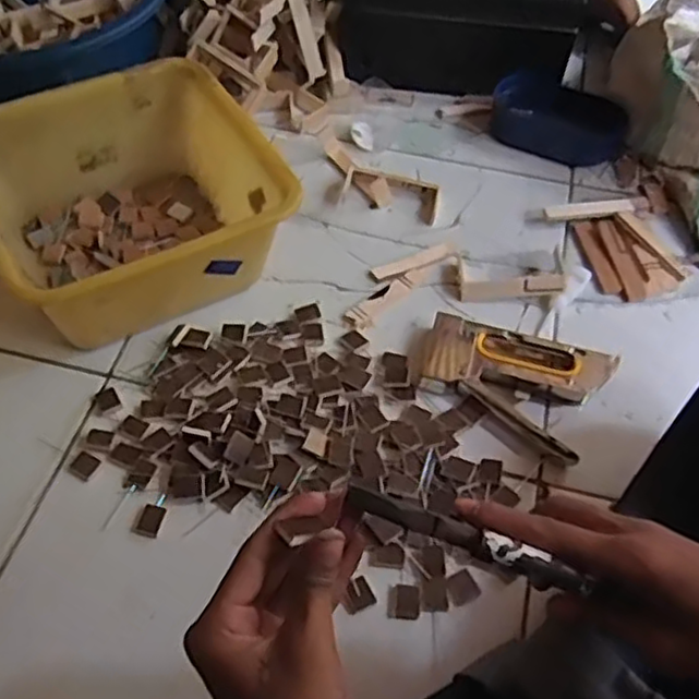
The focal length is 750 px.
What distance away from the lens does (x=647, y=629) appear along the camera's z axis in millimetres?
373

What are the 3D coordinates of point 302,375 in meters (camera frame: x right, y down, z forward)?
(-0.043, 0.024, 0.681)

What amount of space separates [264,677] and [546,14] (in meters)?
0.791

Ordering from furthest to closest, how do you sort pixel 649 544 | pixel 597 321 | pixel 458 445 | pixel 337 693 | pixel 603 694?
pixel 597 321 → pixel 458 445 → pixel 603 694 → pixel 649 544 → pixel 337 693

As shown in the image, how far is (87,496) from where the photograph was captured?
23.68 inches

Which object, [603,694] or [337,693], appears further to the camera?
[603,694]

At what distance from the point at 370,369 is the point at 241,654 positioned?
1.228 ft

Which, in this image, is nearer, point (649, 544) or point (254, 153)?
point (649, 544)

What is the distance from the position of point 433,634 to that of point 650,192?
1.830 feet

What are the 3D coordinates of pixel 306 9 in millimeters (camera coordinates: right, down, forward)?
(-51, -400, 883)

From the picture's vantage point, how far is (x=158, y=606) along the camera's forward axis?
0.560 meters

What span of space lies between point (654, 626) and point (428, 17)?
730mm

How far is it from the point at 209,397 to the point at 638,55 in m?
0.615

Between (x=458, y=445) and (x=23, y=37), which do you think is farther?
(x=23, y=37)

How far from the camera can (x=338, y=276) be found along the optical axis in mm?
773

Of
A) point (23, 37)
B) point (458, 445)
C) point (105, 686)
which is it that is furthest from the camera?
point (23, 37)

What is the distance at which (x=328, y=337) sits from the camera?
0.715m

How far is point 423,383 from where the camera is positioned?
681 mm

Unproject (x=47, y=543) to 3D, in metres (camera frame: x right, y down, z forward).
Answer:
(-0.239, 0.153, 0.577)

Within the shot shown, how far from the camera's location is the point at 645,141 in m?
0.863

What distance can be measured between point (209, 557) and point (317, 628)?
253 mm

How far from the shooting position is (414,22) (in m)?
0.886

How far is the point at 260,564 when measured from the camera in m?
0.365
